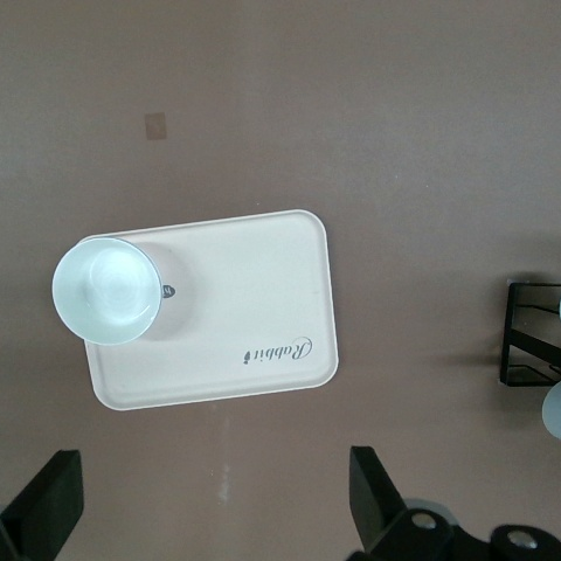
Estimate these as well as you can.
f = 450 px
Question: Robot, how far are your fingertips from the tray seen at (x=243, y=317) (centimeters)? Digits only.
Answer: 39.6

